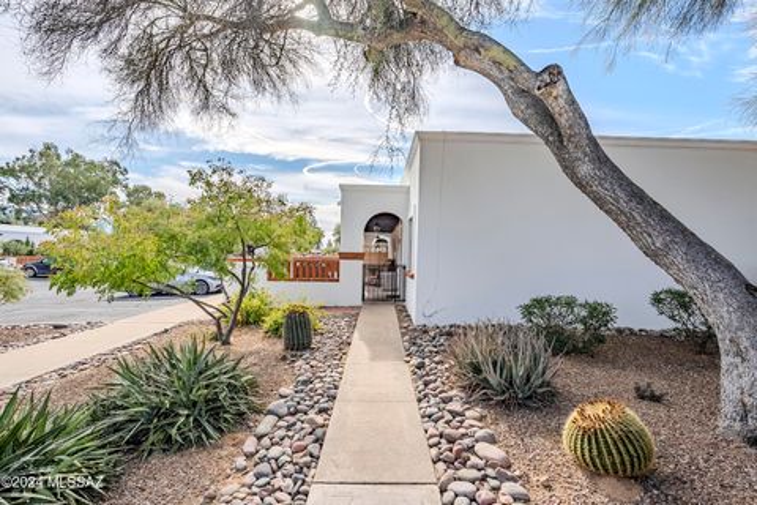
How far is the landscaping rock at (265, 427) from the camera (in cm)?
442.2
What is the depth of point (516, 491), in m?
3.23
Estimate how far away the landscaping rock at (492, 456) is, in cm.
374.0
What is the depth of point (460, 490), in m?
3.28
